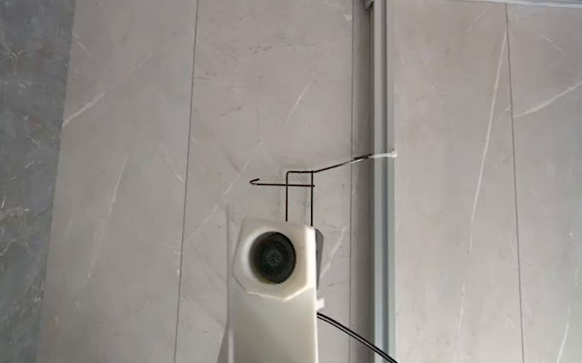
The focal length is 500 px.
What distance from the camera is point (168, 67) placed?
769mm

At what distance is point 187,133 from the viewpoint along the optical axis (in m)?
0.758

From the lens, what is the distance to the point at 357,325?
0.736 metres

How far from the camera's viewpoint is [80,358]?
0.672 metres

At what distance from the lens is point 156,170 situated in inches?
29.19

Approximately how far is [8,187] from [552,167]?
779mm

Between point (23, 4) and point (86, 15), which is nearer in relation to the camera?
point (23, 4)

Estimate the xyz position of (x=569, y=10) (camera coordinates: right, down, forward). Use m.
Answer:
(0.450, -0.261, 0.883)

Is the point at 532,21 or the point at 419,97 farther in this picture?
the point at 532,21

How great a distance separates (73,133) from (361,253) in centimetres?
46.7

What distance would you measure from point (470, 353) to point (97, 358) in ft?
1.778

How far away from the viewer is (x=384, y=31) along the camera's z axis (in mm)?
795

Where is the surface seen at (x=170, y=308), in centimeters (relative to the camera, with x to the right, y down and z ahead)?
(-18.1, 17.4, 70.9)

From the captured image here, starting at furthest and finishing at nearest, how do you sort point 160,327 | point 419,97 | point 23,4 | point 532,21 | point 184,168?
point 532,21 > point 419,97 > point 184,168 > point 160,327 > point 23,4

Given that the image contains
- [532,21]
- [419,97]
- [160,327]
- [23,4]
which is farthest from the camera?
[532,21]

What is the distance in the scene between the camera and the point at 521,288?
0.784 m

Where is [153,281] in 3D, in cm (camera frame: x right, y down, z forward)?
(-20.6, 13.9, 71.2)

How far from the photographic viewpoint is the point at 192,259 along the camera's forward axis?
28.58 inches

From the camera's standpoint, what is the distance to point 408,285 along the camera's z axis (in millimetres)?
754

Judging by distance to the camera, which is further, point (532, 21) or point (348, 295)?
point (532, 21)

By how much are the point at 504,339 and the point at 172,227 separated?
1.691ft

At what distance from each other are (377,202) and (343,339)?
19.1cm

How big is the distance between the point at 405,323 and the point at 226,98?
415mm
